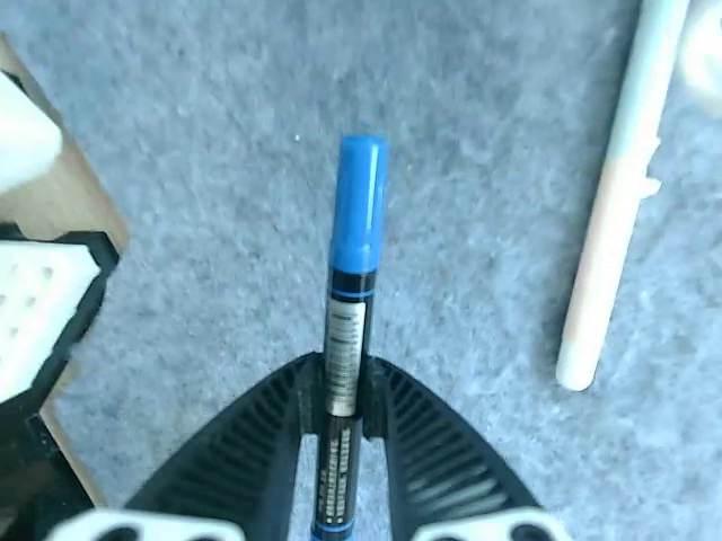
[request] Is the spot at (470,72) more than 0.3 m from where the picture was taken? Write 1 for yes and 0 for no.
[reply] 0
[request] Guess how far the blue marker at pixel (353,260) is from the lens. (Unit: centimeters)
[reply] about 10.8 cm
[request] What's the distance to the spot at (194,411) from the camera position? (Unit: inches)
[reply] about 6.7 in
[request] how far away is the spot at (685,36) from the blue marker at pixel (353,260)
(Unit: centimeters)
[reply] about 13.1 cm
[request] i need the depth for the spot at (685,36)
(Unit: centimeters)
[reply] about 15.6 cm
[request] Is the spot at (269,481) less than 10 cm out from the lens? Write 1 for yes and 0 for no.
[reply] 1
